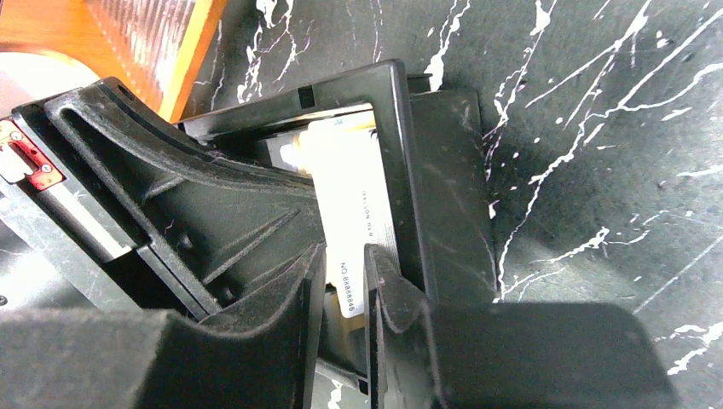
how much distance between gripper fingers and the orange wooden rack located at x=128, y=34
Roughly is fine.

32 centimetres in a straight line.

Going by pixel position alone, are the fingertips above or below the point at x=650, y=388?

The fingertips appear above the point at x=650, y=388 in the photo.

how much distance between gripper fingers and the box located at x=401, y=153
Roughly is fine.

6 centimetres in a straight line.

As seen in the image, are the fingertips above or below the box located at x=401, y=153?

In the image, the fingertips are below the box located at x=401, y=153.

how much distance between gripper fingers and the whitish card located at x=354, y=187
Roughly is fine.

3 centimetres in a straight line.

